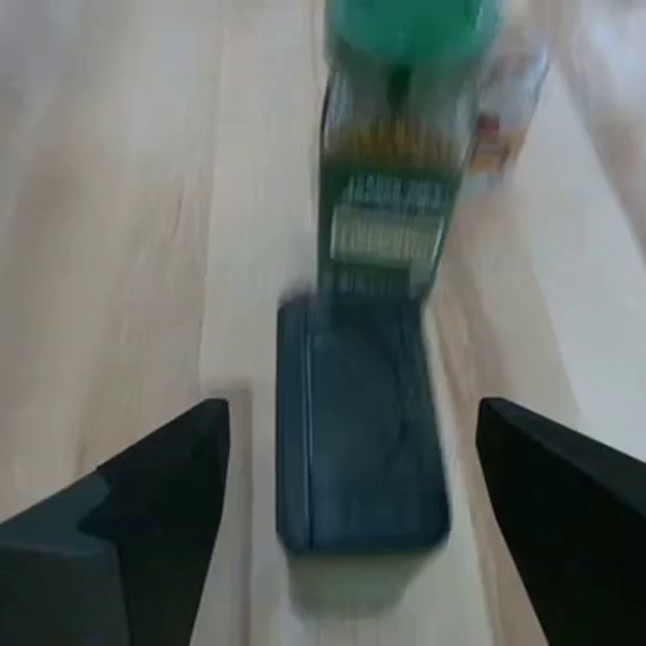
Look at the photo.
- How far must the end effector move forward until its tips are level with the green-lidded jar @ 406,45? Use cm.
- approx. 5.4 centimetres
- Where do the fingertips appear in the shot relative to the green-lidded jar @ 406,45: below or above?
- below
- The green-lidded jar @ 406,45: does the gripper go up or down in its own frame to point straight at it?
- up
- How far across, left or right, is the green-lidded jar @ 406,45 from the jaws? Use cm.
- right 1.3 centimetres
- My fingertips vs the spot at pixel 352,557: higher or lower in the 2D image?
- higher
